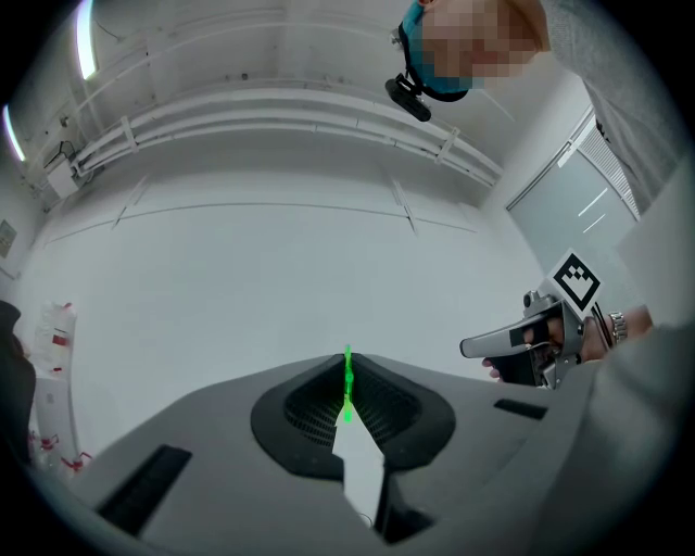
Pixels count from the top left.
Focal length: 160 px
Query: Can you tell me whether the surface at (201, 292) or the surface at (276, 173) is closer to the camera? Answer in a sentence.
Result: The surface at (201, 292) sits closer.
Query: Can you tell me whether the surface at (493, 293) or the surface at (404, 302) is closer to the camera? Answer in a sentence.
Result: The surface at (404, 302) sits closer.
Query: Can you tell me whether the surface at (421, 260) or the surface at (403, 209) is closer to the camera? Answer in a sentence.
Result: The surface at (421, 260) sits closer.
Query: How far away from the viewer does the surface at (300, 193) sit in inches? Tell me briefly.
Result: Looks like 41 inches.
